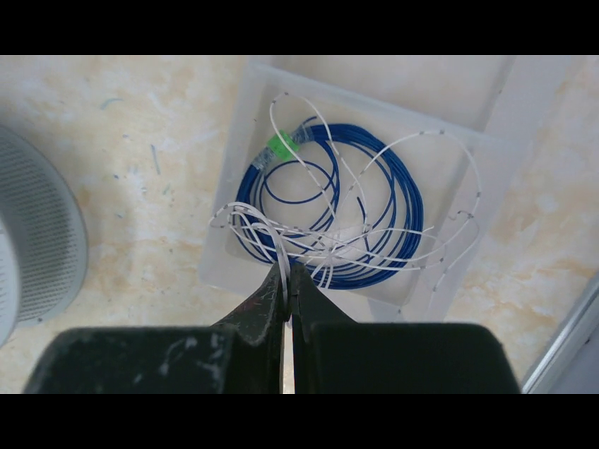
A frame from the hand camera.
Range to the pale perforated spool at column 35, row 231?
about 26.6cm
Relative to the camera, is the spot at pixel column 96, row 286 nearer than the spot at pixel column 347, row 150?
no
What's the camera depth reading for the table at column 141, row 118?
about 24.2cm
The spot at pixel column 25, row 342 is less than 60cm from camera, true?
yes
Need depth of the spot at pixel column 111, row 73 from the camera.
about 23.4cm
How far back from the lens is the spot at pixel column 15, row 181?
about 25.3cm
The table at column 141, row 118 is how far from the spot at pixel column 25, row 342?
about 26.2cm
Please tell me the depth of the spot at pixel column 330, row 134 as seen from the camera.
about 22.5cm
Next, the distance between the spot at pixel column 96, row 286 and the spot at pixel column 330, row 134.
about 25.4cm
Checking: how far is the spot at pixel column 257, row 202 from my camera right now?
about 24.3cm
